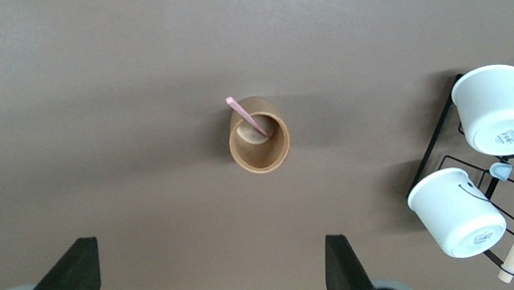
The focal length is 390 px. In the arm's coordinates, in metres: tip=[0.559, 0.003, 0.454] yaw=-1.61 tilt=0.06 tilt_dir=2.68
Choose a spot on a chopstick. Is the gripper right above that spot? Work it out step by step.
Chopstick: pixel (247, 117)
Going straight down, the gripper lands at: (236, 88)
Error right in the picture ~ 0.016 m
Error up in the picture ~ -0.020 m
Picture right, in the arm's axes = (cos(yaw), sin(yaw)) = (cos(-1.61), sin(-1.61)) = (-0.039, -0.999)
Picture up, in the arm's axes = (-sin(yaw), cos(yaw)) = (0.999, -0.039)
Move = error right * picture right + error up * picture up = 0.016 * (-0.039, -0.999) + (-0.020) * (0.999, -0.039) = (-0.021, -0.015) m
Target = tip + move = (0.559, 0.003) + (-0.021, -0.015) = (0.538, -0.012) m
Length of the move = sqrt((-0.021)**2 + (-0.015)**2) = 0.026 m
Lined up (within 0.02 m)? 0.026 >= 0.02, so no
